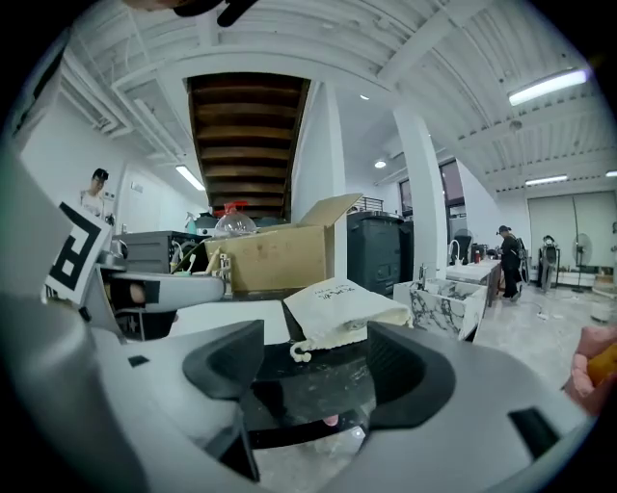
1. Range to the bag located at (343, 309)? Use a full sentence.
Seen from the camera, the bag located at (343, 309) lies at a depth of 271 millimetres.
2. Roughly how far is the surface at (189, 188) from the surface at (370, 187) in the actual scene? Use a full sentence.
Taking depth into account, the surface at (189, 188) and the surface at (370, 187) are 6089 millimetres apart.
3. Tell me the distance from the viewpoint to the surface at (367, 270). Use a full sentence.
The surface at (367, 270) appears at a camera distance of 1081 millimetres.
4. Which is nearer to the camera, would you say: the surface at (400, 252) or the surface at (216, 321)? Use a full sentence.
Weighing the surface at (400, 252) against the surface at (216, 321) for camera distance, the nearer is the surface at (216, 321).
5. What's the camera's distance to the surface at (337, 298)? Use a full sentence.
The depth at the surface at (337, 298) is 328 millimetres.
